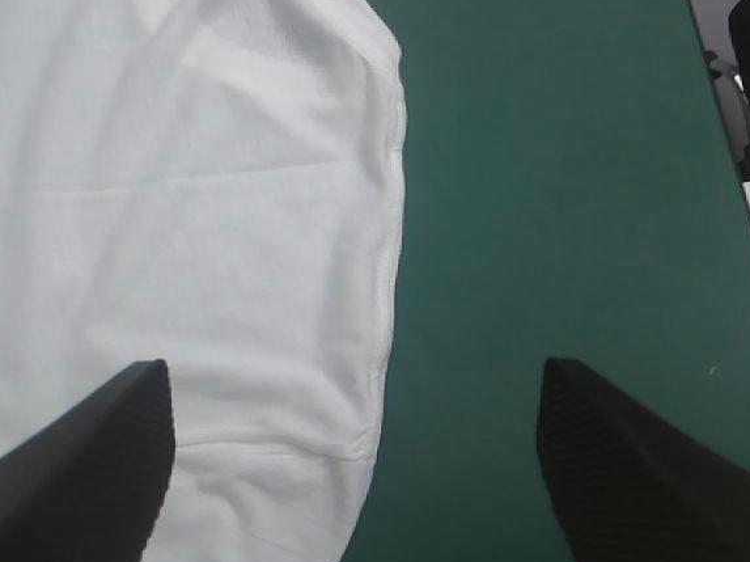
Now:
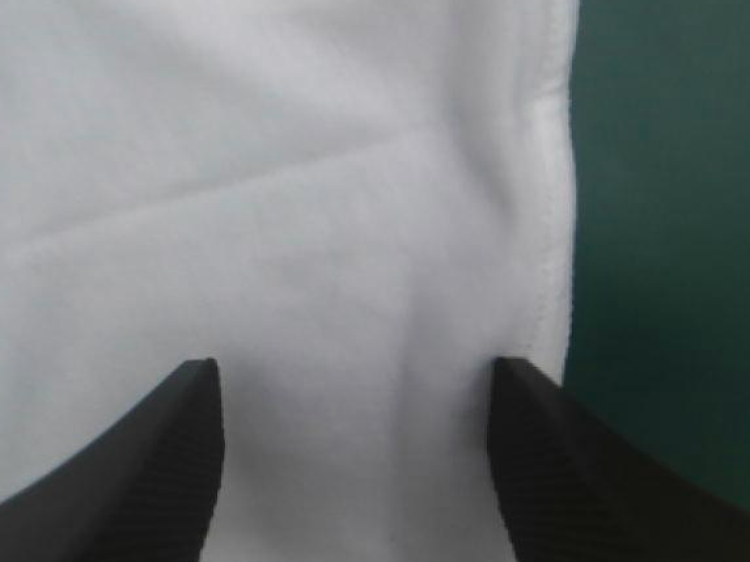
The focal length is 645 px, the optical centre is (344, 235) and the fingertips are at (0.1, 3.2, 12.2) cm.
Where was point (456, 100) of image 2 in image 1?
[363, 146]
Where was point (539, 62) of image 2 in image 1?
[393, 138]
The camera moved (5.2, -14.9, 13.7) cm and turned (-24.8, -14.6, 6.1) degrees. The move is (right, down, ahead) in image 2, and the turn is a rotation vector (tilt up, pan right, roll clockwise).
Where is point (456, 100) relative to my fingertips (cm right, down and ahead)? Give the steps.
Match in image 1: (363, 146)
Lens distortion: small
Corrected for the turn = (363, 146) rotated by (24.8, 14.6, -6.1) degrees = (525, -204)
Shift in y = -204 - 100 = -304 px
Pixels from centre = -204 - 235 = -439 px
Depth = (focal length * move down - pixels from centre * move ahead) / shift = (645 * (-14.9) - (-439) * 13.7) / (-304) = (-9610.5 - (-6014.3)) / (-304) = -3596.2 / (-304) = 11.8 cm
Right of the camera = (x - centre x) * depth / focal length = (456 - 344) * 11.8 / 645 = 2.0 cm
Down from the camera = (y - centre y) * depth / focal length = (100 - 235) * 11.8 / 645 = -2.5 cm
From the fingertips = (right, down, depth) - fingertips = (2.0, -2.5, 11.8) - (0.1, 3.2, 12.2) = (1.9, -5.7, -0.4) cm
Between the fingers? no
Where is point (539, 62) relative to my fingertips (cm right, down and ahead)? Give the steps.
Match in image 1: (393, 138)
Lens distortion: small
Corrected for the turn = (393, 138) rotated by (24.8, 14.6, -6.1) degrees = (564, -224)
Shift in y = -224 - 62 = -286 px
Pixels from centre = -224 - 235 = -459 px
Depth = (focal length * move down - pixels from centre * move ahead) / shift = (645 * (-14.9) - (-459) * 13.7) / (-286) = (-9610.5 - (-6288.3)) / (-286) = -3322.2 / (-286) = 11.6 cm
Right of the camera = (x - centre x) * depth / focal length = (539 - 344) * 11.6 / 645 = 3.5 cm
Down from the camera = (y - centre y) * depth / focal length = (62 - 235) * 11.6 / 645 = -3.1 cm
From the fingertips = (right, down, depth) - fingertips = (3.5, -3.1, 11.6) - (0.1, 3.2, 12.2) = (3.4, -6.3, -0.6) cm
Between the fingers? no
